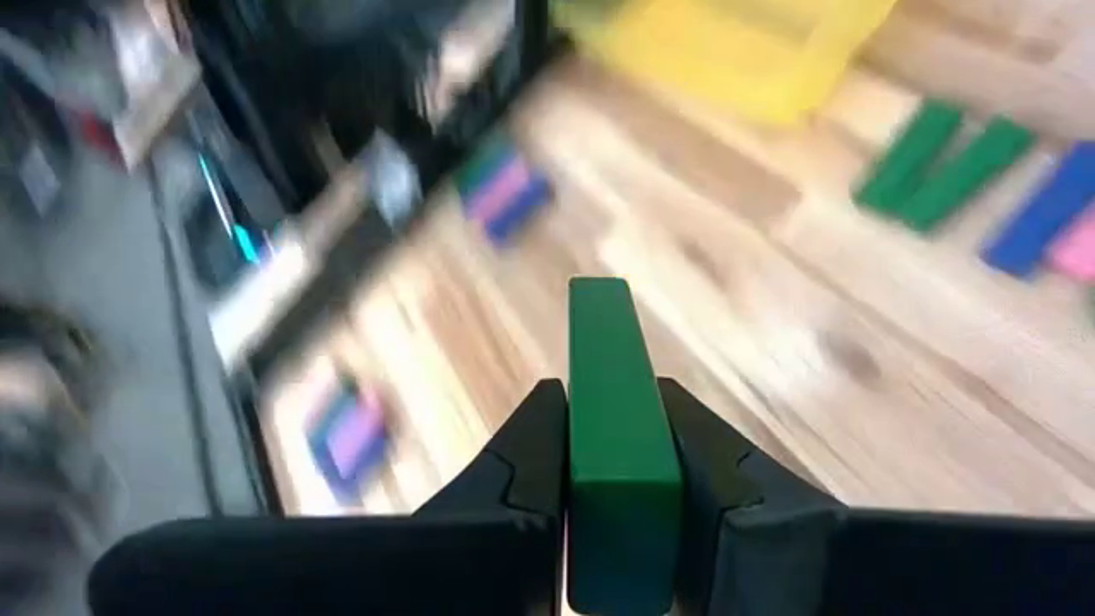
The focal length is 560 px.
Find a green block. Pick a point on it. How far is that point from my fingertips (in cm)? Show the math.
Where the fingertips would meet: at (602, 409), depth ≈ 11.0 cm
Green block: at (611, 426), depth ≈ 8.2 cm
Forward = object depth − fingertip depth = 8.2 − 11.0 = -2.8 cm
Right of the fingertips ≈ -0.1 cm
Down from the fingertips ≈ -0.2 cm
Total distance = √(forward² + right² + down²) = √((-2.8)² + (-0.1)² + (-0.2)²) = 2.8 cm
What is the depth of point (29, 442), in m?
2.957
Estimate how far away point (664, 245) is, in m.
0.425
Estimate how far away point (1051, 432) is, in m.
0.272
